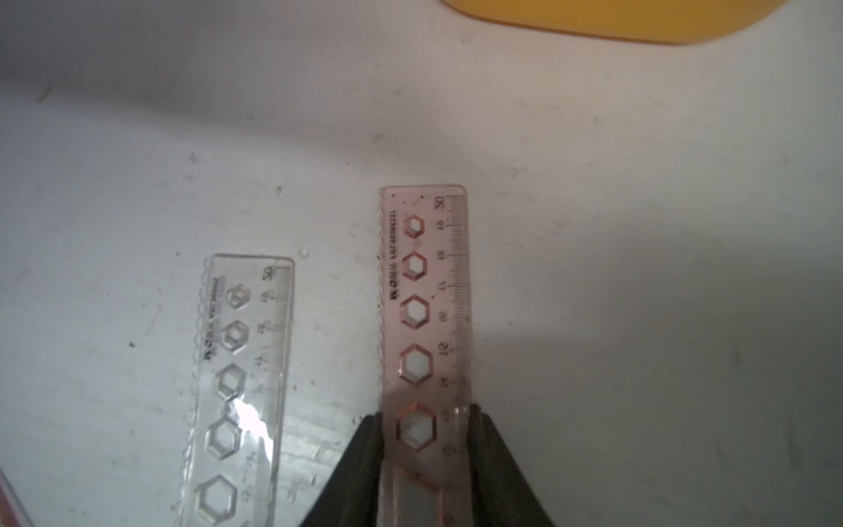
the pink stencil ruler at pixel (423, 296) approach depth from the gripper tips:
2.2cm.
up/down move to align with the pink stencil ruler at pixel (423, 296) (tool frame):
Up by 3.3cm.
